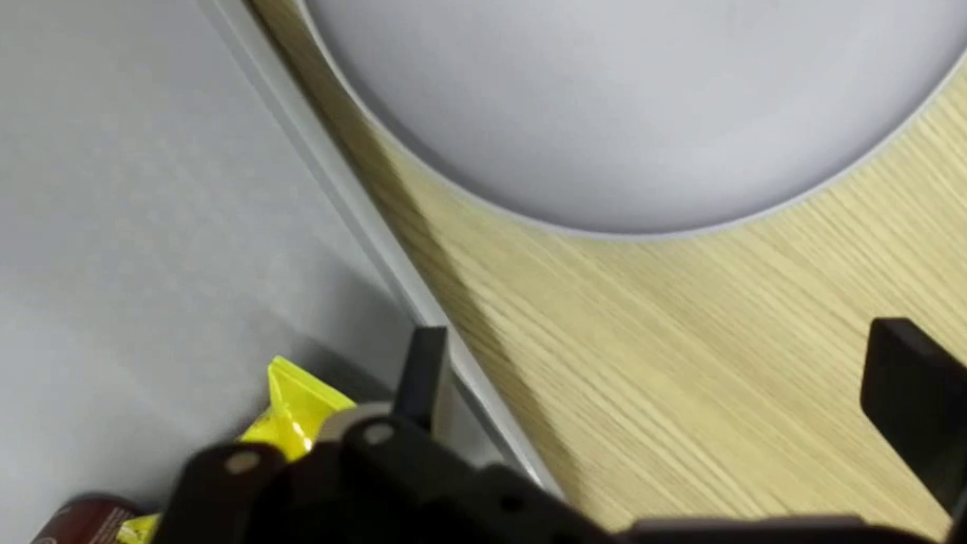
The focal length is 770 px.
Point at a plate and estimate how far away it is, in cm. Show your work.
Location: (639, 59)
Edge pixels: (332, 65), (956, 65)
Apparent size = 956 - 332 = 624 px
Physical size ≈ 23.3 cm
Distance from the camera = focal length · physical size / apparent size = 770 · 23.3 / 624 = 28.8 cm
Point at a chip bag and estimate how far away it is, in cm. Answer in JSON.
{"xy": [307, 402], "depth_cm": 30.1}
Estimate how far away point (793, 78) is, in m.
0.30
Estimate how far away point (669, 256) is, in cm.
33.1
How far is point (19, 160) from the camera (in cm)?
31.1
